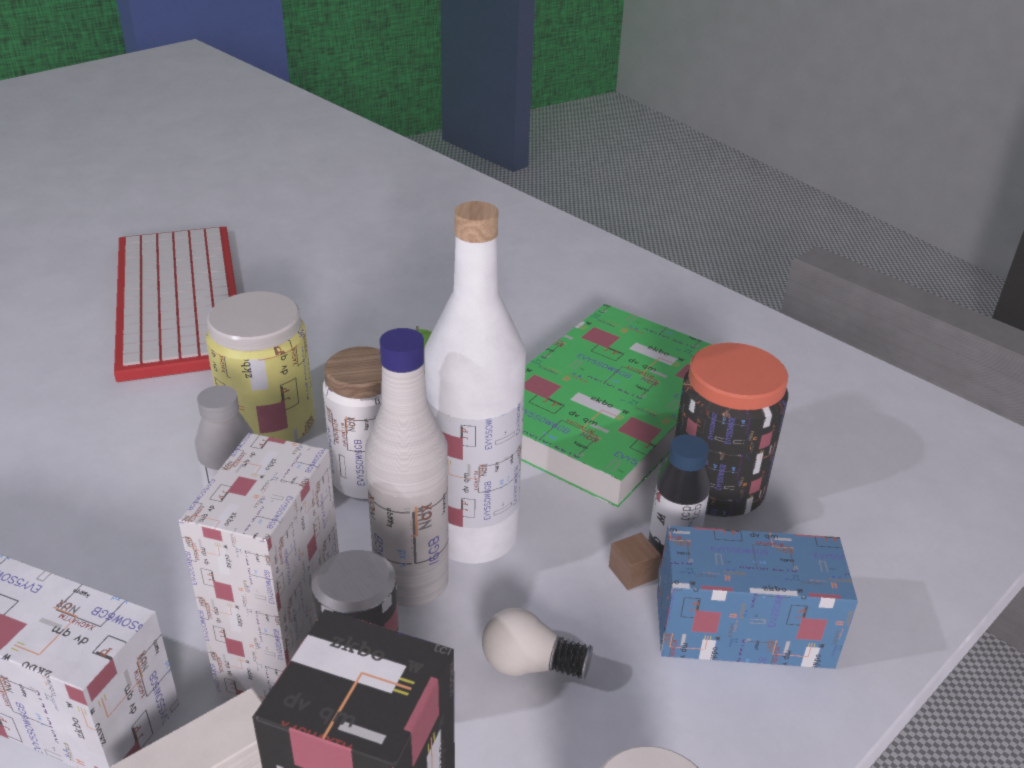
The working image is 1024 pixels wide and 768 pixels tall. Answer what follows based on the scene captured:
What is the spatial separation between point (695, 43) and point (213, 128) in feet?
9.254

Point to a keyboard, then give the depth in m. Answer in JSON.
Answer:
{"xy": [168, 300], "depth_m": 1.121}

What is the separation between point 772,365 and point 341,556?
402 mm

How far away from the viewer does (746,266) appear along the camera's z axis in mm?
3178

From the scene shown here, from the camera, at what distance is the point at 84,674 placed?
0.613 m

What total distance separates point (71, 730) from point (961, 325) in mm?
1609

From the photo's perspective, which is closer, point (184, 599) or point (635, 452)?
point (184, 599)

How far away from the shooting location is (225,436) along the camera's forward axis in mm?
784

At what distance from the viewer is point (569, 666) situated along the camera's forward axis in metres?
0.717

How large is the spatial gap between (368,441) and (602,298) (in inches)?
20.60

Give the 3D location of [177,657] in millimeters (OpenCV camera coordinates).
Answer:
(-248, 202, 747)

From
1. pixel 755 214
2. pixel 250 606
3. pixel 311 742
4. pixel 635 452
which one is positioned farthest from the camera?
pixel 755 214

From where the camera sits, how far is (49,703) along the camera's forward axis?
0.631m

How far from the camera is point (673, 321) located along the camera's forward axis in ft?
3.767

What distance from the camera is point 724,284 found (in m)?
3.081

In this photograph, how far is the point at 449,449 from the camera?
0.767 m

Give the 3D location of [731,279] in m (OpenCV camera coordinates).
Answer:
(0.677, -0.322, 3.108)

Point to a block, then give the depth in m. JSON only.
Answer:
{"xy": [634, 561], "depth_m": 0.800}

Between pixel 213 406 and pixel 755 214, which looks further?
pixel 755 214
